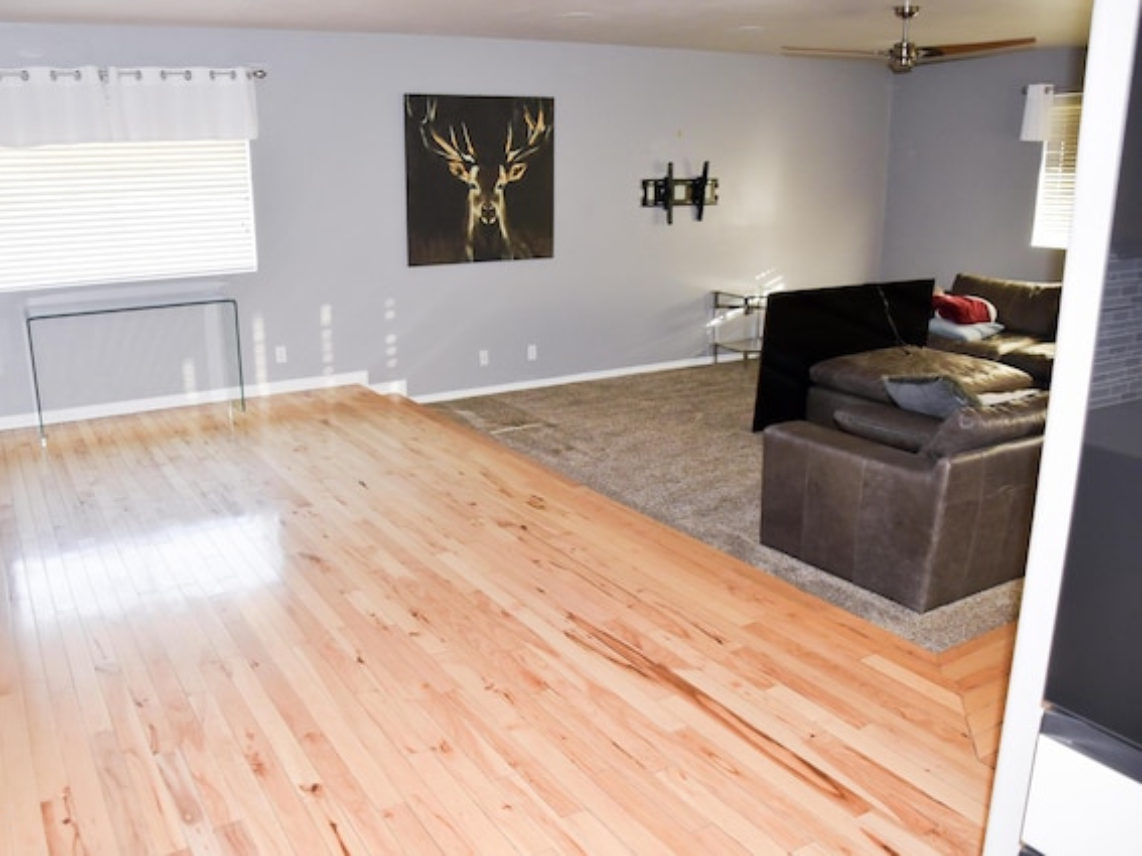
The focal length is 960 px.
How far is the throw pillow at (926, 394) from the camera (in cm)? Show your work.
Edges: (889, 398), (975, 396)
Physical span ≈ 34.4 cm
Span in the image = √((975 - 889)² + (398 - 396)²) = 86 px
Distance = focal length · physical span / span in the image = 960 · 34.4 / 86 = 384.0 cm
